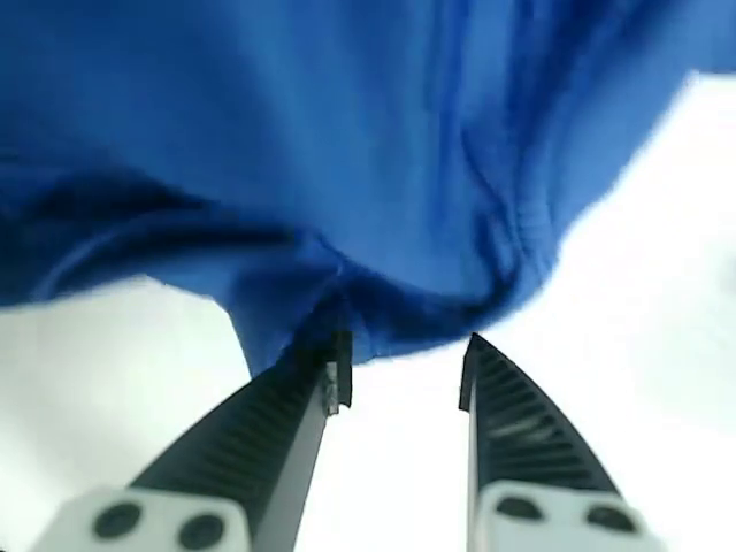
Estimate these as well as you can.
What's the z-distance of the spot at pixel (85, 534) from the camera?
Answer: 6.7 centimetres
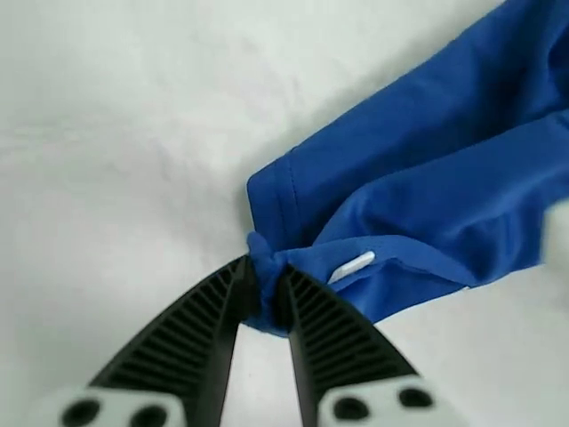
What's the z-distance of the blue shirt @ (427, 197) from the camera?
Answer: 15.5 centimetres
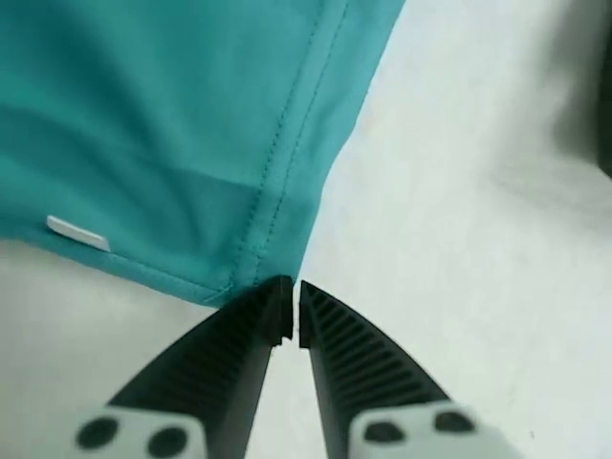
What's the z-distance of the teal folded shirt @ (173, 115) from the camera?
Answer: 12.6 centimetres
